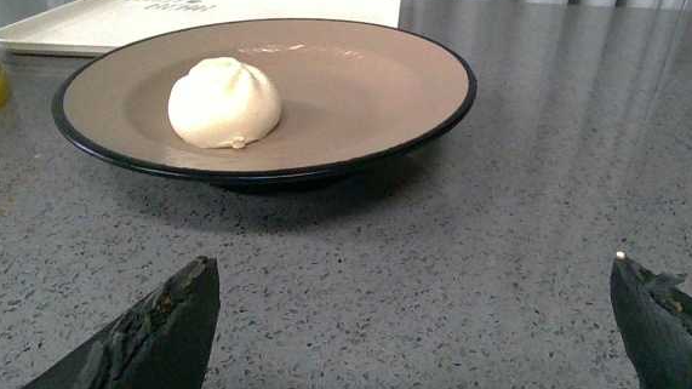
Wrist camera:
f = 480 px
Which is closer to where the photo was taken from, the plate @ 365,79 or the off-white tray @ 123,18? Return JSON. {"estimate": "plate"}
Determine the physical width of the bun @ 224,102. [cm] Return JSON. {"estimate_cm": 5.6}
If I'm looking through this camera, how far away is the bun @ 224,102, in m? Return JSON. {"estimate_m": 0.231}
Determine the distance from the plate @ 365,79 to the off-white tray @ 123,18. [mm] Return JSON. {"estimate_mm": 388}
